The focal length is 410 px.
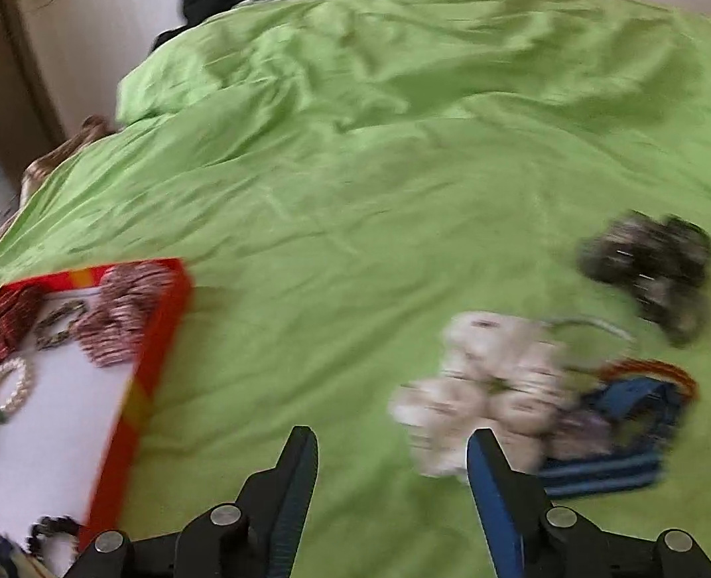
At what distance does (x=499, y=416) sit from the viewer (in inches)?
6.74

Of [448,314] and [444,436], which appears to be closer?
[444,436]

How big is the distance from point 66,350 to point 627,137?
0.60 metres

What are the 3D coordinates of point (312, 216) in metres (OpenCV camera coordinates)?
(-0.038, -0.064, 0.353)

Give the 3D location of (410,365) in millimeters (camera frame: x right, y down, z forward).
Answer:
(32, 44, 231)

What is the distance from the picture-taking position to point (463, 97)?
423 mm

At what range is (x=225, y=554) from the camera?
63 mm

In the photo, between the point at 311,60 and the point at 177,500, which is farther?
the point at 311,60

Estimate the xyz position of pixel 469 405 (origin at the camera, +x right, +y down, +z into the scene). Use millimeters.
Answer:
(51, 51, 171)

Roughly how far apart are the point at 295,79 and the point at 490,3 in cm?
25.9

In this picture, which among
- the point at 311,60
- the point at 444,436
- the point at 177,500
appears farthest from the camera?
the point at 311,60

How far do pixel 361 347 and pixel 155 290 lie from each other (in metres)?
0.16

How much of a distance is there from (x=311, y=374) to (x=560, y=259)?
7.60 inches

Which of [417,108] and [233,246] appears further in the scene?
[417,108]

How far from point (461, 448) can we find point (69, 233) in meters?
0.53

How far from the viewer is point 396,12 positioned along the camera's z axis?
420mm

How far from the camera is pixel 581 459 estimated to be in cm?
14.7

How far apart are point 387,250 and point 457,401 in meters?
0.15

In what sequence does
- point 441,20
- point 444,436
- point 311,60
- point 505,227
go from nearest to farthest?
point 444,436, point 505,227, point 441,20, point 311,60

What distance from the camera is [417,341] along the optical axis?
24.3 cm

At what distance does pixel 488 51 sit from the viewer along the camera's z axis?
0.39m

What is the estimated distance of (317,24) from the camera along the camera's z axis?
0.46 metres

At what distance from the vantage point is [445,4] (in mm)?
402
